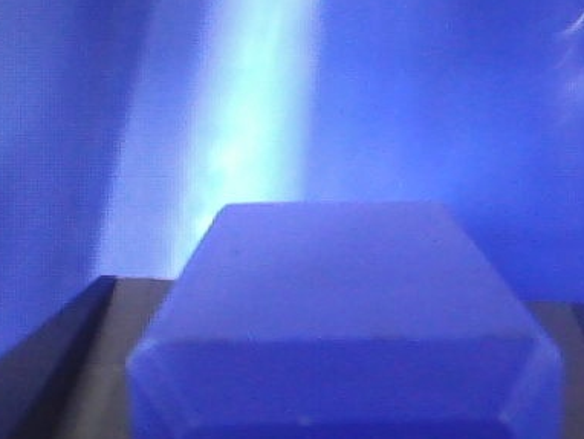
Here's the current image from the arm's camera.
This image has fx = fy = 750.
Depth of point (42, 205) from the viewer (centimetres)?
34.9 centimeters
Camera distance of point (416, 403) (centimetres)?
7.1 centimeters
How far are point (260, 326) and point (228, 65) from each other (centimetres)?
31.4 centimeters
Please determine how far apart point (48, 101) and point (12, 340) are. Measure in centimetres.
10.7 centimeters
